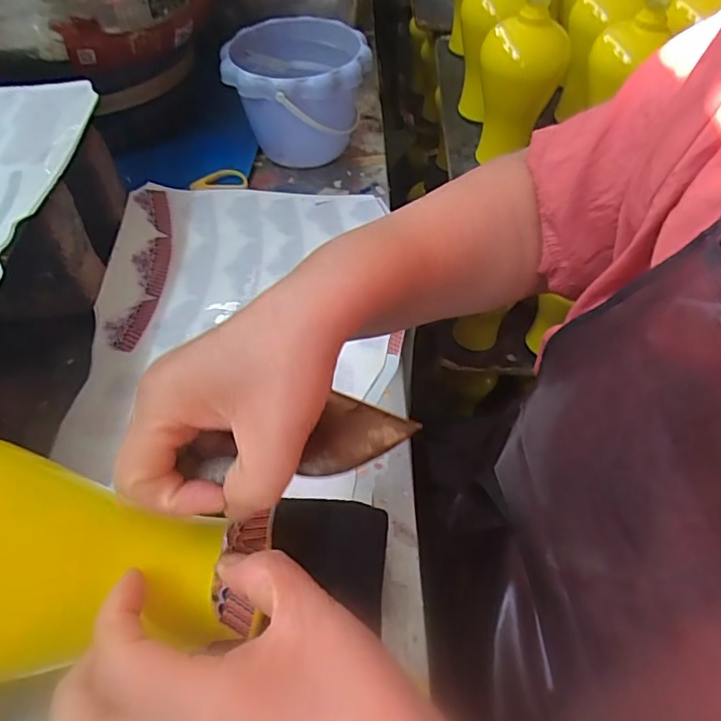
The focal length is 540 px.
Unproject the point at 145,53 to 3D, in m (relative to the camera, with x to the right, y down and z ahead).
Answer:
(-0.211, -0.301, 0.529)

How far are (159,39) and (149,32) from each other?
0.047ft

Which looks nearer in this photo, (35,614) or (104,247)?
(35,614)

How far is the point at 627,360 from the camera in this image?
0.698 ft

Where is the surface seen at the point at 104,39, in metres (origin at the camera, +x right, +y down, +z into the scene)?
(-0.235, -0.294, 0.495)

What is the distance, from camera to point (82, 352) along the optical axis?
0.464 m

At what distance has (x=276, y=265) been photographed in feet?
1.766

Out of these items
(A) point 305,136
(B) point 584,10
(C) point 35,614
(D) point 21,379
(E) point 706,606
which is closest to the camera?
(E) point 706,606

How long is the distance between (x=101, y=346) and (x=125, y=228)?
0.130 m

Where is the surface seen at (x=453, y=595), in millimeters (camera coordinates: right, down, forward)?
(66, 166, 378)

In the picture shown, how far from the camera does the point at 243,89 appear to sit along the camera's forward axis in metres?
0.536

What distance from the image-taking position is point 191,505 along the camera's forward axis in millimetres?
225

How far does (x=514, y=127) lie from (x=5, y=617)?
717 mm

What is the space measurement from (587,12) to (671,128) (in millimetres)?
618

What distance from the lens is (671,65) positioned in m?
0.258

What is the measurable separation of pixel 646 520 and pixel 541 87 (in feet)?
2.021

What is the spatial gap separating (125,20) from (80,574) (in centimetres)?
49.3

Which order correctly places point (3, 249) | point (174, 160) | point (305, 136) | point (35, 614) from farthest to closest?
point (174, 160) → point (305, 136) → point (3, 249) → point (35, 614)

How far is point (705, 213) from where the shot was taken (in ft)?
0.715

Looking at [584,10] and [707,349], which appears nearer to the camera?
[707,349]

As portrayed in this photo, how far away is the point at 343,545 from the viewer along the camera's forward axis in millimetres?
291

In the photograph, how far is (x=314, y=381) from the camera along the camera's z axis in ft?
0.734

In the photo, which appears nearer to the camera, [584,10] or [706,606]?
[706,606]
